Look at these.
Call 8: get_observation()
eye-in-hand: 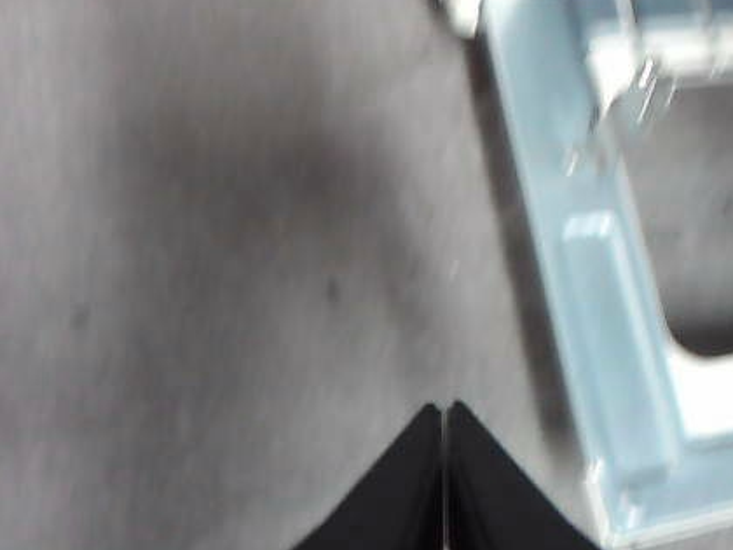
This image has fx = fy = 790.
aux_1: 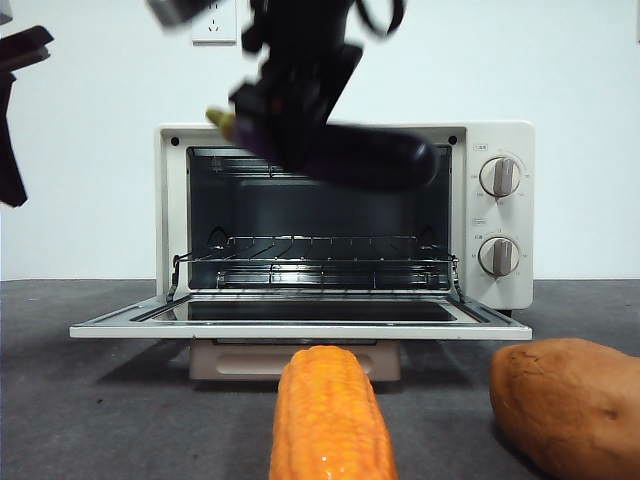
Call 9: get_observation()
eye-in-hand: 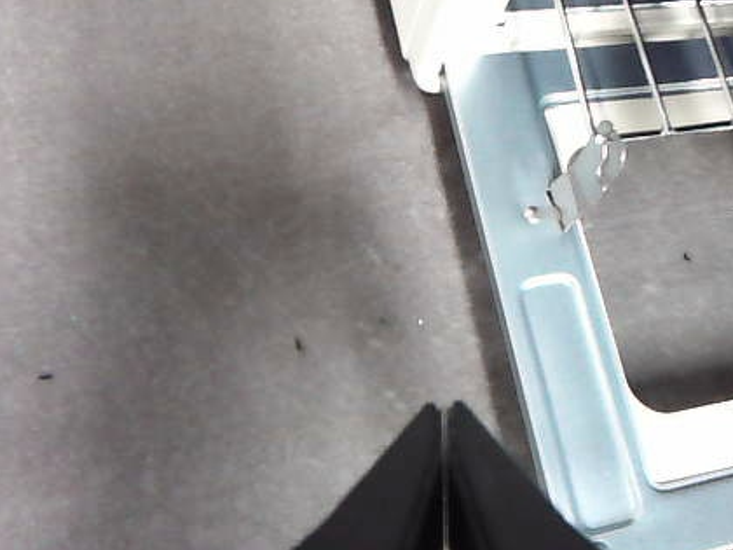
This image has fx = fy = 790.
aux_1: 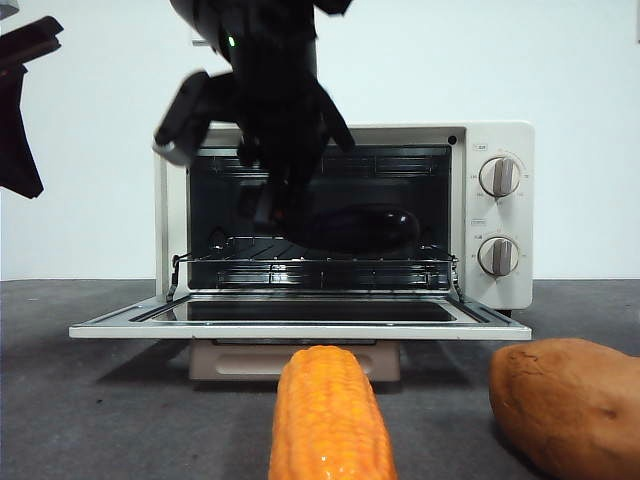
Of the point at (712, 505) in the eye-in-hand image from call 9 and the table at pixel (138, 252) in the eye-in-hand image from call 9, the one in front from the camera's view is the point at (712, 505) in the eye-in-hand image from call 9.
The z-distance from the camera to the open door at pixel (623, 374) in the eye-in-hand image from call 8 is 22.0 centimetres.
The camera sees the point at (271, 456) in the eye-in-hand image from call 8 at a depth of 24.6 centimetres.
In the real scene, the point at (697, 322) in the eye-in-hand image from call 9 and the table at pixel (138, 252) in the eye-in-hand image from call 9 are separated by 19.9 centimetres, point to point.
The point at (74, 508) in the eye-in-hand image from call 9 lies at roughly 24.2 centimetres from the camera.
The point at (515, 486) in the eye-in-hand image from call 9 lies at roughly 9.1 centimetres from the camera.
